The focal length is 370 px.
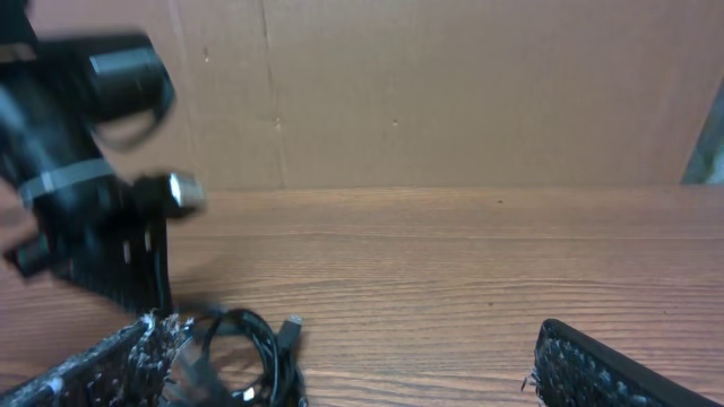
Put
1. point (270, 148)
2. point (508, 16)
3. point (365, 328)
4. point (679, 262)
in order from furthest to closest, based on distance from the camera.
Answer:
point (270, 148) > point (508, 16) > point (679, 262) > point (365, 328)

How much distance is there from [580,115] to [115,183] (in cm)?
62.7

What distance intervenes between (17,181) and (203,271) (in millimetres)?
228

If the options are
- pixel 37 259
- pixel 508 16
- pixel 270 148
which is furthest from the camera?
pixel 270 148

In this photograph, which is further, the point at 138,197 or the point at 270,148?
the point at 270,148

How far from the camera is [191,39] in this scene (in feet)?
1.836

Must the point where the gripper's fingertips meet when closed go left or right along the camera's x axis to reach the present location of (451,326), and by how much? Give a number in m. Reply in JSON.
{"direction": "right", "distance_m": 0.088}

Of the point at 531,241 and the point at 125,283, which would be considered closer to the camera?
the point at 125,283

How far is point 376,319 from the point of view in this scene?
0.357 m

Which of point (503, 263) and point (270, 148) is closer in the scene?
point (503, 263)

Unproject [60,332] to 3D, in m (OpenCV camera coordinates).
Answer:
(-0.291, 0.128, 0.355)

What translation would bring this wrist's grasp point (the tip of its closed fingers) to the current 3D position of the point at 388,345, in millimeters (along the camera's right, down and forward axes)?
(27, 93, 233)

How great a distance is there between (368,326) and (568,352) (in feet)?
0.928

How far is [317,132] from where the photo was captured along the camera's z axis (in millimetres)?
613

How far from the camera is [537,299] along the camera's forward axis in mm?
373

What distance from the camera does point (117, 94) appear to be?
0.896 feet

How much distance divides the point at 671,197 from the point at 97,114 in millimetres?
749

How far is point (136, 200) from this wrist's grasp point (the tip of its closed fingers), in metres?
0.233

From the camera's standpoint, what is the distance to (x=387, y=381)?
0.294 m

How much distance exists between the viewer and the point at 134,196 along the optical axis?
260 millimetres

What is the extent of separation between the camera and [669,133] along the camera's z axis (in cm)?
58.4

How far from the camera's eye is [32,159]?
0.755 feet

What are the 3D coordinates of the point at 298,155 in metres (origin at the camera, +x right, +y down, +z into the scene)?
(-0.104, -0.080, 0.632)

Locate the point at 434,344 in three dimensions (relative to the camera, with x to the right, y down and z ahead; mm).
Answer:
(68, 127, 327)

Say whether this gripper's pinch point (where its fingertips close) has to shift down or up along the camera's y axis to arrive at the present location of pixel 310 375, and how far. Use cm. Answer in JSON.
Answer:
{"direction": "down", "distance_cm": 10.8}

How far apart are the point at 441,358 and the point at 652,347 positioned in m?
0.182

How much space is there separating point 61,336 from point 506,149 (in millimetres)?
630
